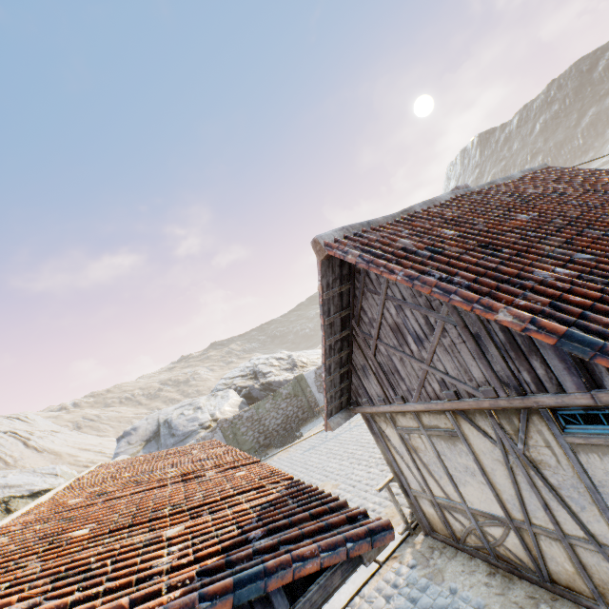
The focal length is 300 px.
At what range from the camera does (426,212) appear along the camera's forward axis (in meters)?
5.20

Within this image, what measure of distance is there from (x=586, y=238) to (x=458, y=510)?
4877 mm

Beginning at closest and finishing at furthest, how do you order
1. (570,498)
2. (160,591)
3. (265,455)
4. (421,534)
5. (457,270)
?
1. (160,591)
2. (457,270)
3. (570,498)
4. (421,534)
5. (265,455)

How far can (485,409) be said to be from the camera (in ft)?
13.6

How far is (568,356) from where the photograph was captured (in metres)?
2.91

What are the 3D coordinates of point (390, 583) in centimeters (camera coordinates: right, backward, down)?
(166, -587, 538)

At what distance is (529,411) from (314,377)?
67.5ft

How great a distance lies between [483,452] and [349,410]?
275cm

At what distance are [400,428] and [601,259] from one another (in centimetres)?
416

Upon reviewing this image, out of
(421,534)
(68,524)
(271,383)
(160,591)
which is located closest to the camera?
(160,591)

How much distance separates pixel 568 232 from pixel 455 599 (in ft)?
19.5

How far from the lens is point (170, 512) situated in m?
3.96

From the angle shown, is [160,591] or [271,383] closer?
[160,591]

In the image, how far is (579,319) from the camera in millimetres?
2504

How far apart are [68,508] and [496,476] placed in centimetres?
687

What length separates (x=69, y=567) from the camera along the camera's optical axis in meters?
2.85

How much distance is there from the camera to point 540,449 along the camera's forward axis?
3781 millimetres

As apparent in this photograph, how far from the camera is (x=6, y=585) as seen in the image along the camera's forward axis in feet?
8.87

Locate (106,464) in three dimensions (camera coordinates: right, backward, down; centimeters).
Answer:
(-708, -1086, 572)

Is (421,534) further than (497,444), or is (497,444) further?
(421,534)

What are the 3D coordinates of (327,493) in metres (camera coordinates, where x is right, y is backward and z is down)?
(0.27, -3.59, 2.23)

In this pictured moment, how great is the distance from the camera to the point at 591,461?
3344 mm

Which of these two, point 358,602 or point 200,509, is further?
point 358,602
